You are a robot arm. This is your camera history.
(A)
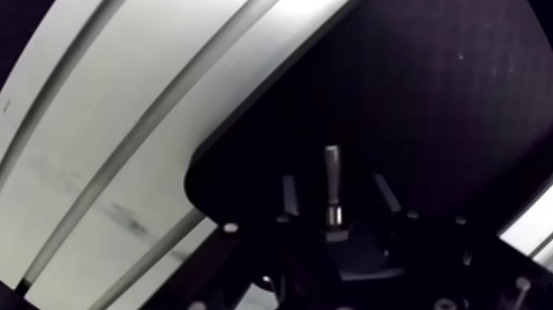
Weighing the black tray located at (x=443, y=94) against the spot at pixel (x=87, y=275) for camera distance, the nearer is the black tray located at (x=443, y=94).
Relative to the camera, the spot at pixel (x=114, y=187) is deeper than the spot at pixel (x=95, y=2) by 1.5 inches.
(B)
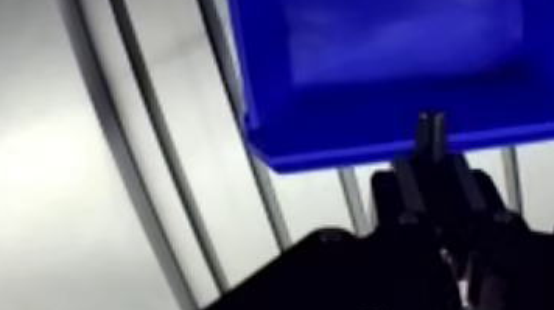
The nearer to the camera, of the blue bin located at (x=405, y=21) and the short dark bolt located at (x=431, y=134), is the short dark bolt.
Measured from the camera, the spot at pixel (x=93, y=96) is 13.3 inches away.
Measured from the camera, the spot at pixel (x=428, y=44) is 12.7 inches away.
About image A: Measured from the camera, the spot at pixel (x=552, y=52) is 6.4 inches away.
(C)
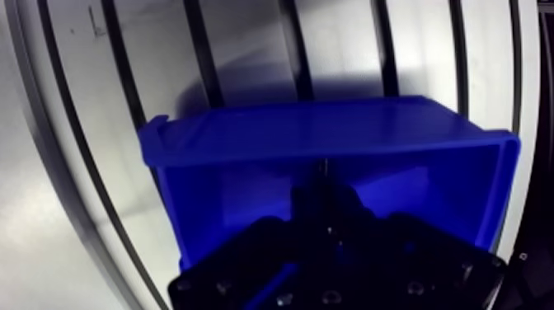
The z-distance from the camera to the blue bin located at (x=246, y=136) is 5.1 inches.
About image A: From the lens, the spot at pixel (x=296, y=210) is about 5.8 inches away.
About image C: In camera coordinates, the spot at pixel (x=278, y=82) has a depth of 6.7 inches.
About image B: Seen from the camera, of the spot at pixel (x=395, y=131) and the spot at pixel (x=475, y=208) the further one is the spot at pixel (x=395, y=131).
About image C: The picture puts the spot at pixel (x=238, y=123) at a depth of 5.8 inches.
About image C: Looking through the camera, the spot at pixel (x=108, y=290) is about 9.0 inches away.
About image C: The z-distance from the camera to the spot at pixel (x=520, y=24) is 5.7 inches.
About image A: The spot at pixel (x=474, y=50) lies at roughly 6.4 inches from the camera.
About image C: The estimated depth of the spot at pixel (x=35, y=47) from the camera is 6.4 inches.
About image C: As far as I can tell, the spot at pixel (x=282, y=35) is 6.3 inches from the camera.
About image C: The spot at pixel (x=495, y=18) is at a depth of 5.7 inches.
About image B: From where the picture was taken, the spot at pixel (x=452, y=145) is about 10.6 inches away.
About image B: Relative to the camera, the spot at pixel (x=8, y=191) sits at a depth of 14.4 inches.
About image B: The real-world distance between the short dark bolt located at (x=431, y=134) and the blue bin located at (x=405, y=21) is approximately 6.6 inches.
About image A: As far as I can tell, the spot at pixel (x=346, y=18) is 5.9 inches from the camera.
